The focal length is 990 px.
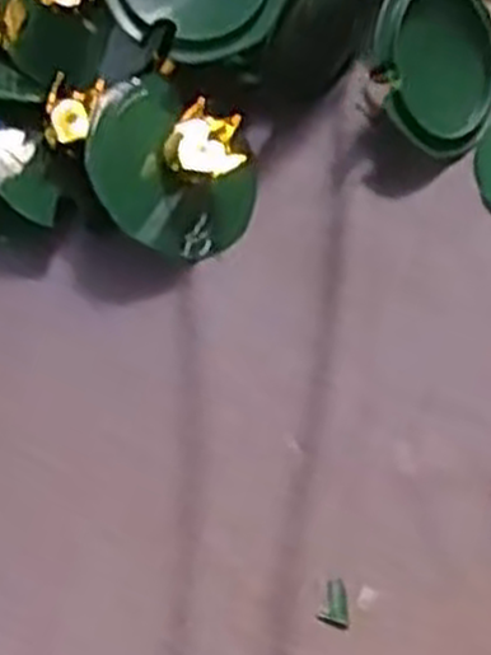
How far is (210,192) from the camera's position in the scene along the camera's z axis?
434 mm

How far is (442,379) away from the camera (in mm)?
393

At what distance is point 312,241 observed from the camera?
0.430m

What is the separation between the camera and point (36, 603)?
0.357 m

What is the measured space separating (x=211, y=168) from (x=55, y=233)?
0.267 ft

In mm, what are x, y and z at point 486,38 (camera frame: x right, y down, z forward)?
(109, -129, 454)

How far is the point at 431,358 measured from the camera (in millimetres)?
399

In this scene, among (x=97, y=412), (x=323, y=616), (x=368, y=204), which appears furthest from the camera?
(x=368, y=204)

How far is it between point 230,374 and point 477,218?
0.429 feet

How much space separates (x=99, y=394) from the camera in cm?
39.9

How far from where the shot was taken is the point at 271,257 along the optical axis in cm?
42.8

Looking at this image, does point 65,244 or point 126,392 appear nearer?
point 126,392

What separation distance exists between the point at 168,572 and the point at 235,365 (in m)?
0.090

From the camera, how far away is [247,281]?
0.423 m

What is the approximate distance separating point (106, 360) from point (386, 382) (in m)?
0.114

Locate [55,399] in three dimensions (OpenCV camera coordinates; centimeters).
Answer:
(-7.5, 2.9, 40.1)

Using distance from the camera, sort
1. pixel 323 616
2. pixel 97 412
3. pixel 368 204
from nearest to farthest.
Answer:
pixel 323 616 → pixel 97 412 → pixel 368 204

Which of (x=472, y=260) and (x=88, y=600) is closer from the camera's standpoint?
(x=88, y=600)

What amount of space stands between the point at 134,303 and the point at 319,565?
0.467ft

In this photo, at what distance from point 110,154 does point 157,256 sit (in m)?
0.045

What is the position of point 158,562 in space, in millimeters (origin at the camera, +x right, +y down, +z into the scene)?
(-32, 87, 361)

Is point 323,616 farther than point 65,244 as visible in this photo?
No

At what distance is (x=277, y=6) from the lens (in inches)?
16.44
